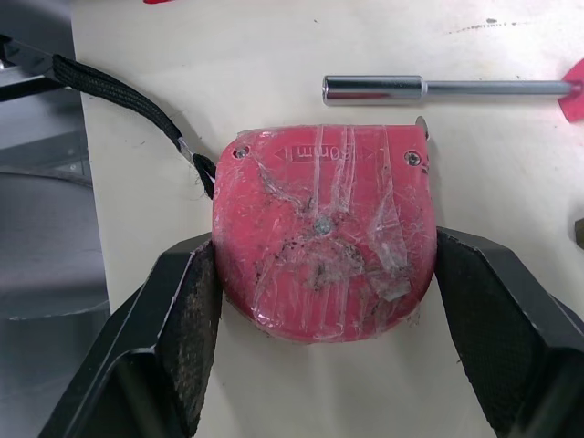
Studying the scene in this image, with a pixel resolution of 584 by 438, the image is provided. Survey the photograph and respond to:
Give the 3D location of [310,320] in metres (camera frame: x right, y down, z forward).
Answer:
(0.004, 0.023, 0.081)

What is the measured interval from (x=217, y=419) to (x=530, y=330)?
2.82 inches

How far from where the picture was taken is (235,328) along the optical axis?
0.095 meters

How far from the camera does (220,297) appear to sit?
9.4 cm

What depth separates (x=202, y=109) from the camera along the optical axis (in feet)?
0.381

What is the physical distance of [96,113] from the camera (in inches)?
4.51

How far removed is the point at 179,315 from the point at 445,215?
0.266ft

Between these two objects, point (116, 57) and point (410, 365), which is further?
point (116, 57)

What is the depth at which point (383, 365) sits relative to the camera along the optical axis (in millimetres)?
94

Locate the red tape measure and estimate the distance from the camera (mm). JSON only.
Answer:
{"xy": [321, 256], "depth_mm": 84}

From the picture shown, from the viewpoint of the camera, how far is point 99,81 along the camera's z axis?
0.371ft

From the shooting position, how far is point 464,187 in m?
0.111

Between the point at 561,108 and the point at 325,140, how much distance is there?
0.092 metres

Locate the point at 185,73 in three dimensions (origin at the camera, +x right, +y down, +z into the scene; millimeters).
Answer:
(-36, -49, 120)

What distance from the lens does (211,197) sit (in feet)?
0.348

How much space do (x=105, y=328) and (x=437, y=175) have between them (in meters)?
0.099

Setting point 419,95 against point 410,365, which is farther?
point 419,95

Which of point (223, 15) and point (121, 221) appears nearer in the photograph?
point (121, 221)
